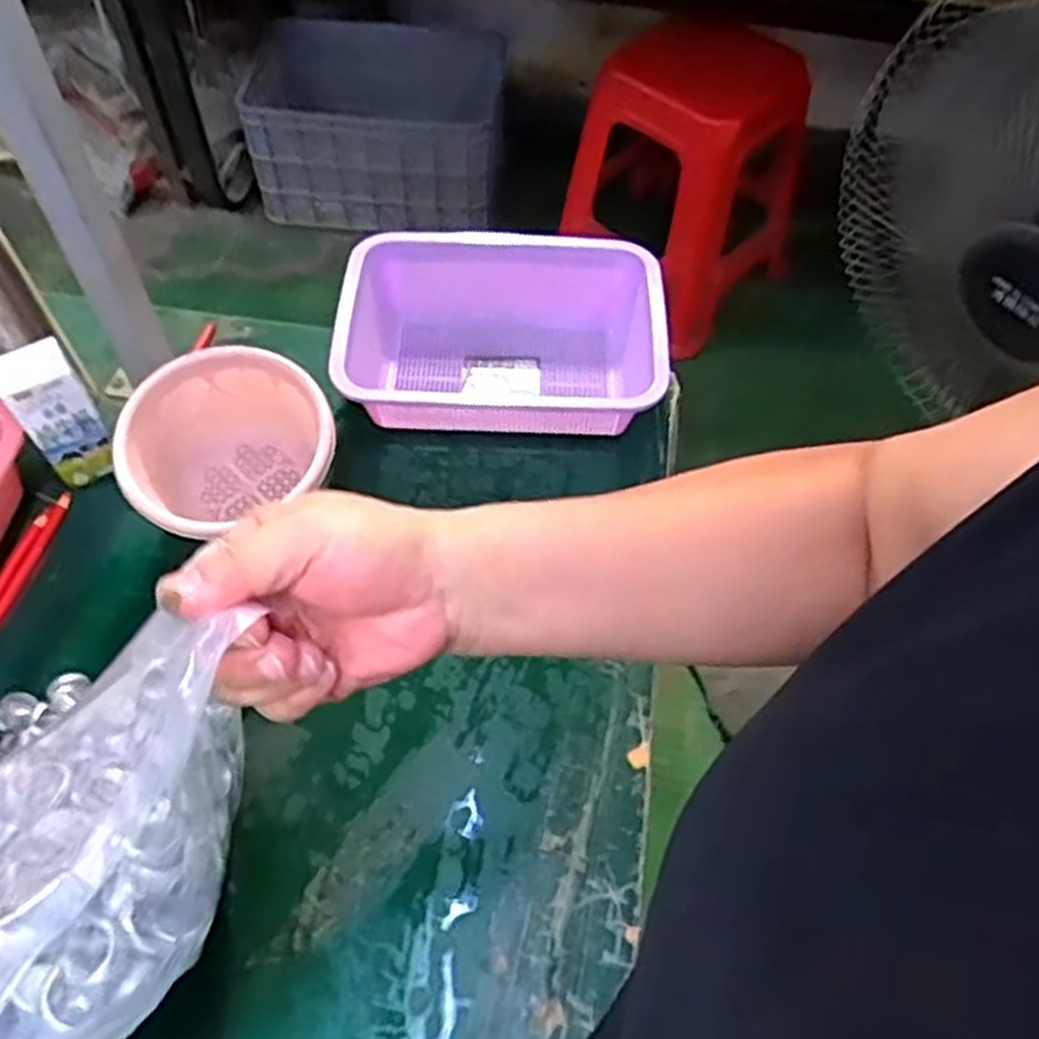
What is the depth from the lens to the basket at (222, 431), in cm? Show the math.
Opposite edges: (111, 443), (335, 443)
Real size across the line of sight ≈ 16.8 cm
Size in pixels = 335 - 111 = 224 px
Focal length ≈ 870 px
Depth = focal length * real size / size in pixels = 870 * 16.8 / 224 = 65.2 cm
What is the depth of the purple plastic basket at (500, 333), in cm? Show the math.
Opposite edges: (332, 329), (670, 339)
Real size across the line of sight ≈ 28.8 cm
Size in pixels = sqrt((670 - 332)^2 + (339 - 329)^2) = 338 px
Depth = focal length * real size / size in pixels = 870 * 28.8 / 338 = 74.1 cm
